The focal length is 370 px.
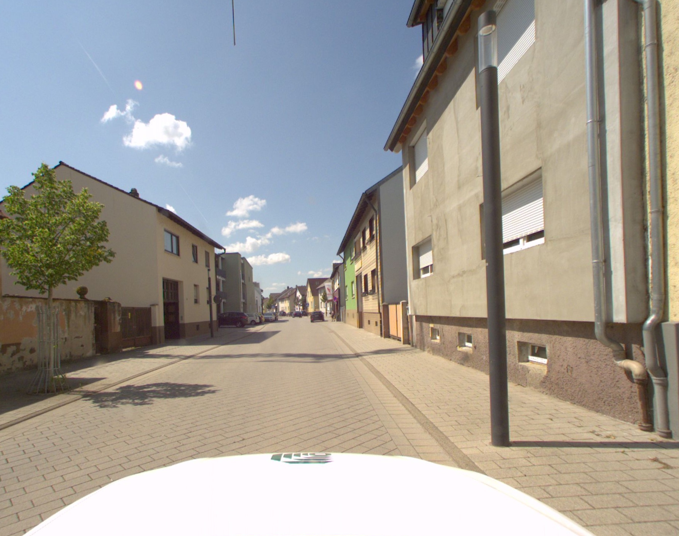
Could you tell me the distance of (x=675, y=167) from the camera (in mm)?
4165

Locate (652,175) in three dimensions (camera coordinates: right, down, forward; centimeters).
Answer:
(315, -89, 434)

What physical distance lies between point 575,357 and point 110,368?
10.9 metres

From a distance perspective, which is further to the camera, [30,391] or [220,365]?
[220,365]

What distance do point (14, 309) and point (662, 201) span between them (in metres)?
13.4

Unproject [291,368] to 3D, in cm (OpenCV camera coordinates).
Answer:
(-127, 256, 917)

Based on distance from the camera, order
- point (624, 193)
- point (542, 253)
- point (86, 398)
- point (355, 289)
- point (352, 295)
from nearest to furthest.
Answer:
point (624, 193) → point (542, 253) → point (86, 398) → point (355, 289) → point (352, 295)

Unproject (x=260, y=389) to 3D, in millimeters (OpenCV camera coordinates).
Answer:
(-1523, 2283, 6699)

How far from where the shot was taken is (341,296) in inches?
1745

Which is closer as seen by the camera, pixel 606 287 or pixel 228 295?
pixel 606 287

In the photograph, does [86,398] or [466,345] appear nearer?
[86,398]

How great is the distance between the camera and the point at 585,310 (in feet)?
16.1

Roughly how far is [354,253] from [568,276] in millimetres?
23538

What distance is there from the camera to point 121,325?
15189 mm

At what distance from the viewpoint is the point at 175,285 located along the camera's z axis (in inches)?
868

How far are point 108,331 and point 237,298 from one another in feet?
129

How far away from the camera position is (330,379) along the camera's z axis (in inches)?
303

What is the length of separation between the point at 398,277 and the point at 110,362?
13.1 m

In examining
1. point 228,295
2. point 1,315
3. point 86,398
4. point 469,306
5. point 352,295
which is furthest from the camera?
point 228,295

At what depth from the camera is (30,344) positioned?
9.69 meters

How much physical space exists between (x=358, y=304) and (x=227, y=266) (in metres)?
30.7

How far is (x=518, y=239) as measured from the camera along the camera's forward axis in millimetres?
6875

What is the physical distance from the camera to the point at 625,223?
14.9 ft
